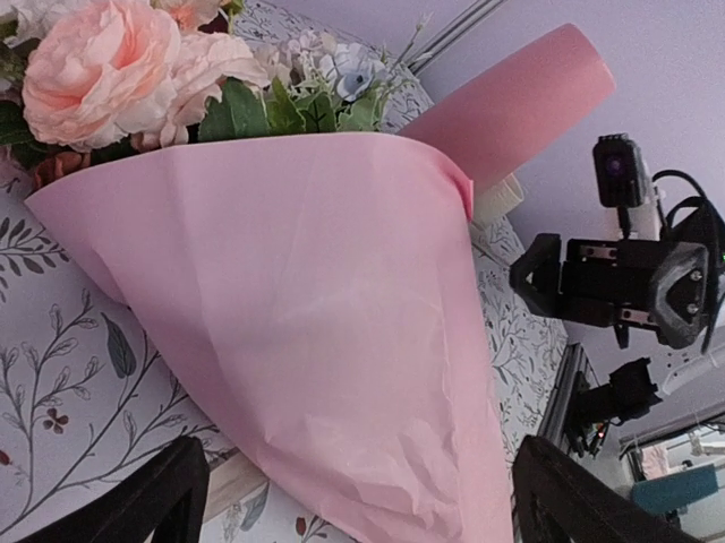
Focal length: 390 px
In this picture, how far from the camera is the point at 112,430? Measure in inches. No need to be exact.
Looks like 6 in.
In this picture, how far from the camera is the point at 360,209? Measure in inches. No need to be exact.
Looks like 7 in.
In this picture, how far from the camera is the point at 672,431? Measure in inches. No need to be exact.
Looks like 24 in.
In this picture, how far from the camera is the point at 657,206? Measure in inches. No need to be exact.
Looks like 9 in.
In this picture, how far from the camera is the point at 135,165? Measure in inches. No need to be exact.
Looks like 5 in.
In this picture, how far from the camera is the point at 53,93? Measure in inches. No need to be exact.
Looks like 4 in.
